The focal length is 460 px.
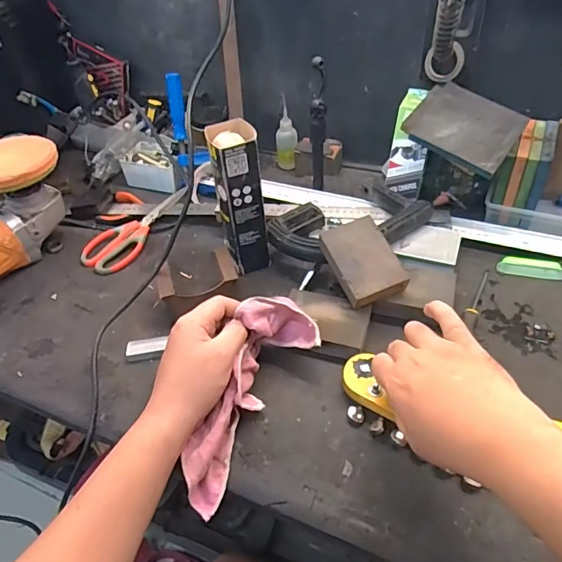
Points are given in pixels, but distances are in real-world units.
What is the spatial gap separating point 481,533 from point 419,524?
5.1cm

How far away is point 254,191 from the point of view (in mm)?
568

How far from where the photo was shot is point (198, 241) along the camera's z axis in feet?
2.342

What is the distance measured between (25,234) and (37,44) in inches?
16.27

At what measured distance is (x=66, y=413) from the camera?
516 mm

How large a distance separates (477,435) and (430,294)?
251 mm

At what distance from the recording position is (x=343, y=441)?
0.462 metres

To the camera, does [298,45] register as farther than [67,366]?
Yes

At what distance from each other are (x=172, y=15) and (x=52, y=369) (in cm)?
60.9

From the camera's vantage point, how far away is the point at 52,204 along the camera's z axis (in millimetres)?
690

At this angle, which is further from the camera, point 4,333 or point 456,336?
point 4,333

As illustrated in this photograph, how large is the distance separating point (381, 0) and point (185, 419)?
24.03 inches

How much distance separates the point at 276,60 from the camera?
0.743 metres

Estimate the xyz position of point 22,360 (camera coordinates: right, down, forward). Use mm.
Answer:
(-314, 97, 563)

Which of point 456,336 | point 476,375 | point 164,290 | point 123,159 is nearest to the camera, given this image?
point 476,375

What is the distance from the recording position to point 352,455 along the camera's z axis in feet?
1.480

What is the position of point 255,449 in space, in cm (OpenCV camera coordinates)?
(-2.6, 16.8, 46.5)

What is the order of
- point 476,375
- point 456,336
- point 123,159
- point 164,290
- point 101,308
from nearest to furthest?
point 476,375, point 456,336, point 164,290, point 101,308, point 123,159

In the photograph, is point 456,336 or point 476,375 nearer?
point 476,375

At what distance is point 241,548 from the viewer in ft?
2.420

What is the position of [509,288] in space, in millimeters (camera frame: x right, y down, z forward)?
(292, 10, 595)

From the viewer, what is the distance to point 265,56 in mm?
742

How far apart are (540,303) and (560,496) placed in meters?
0.345
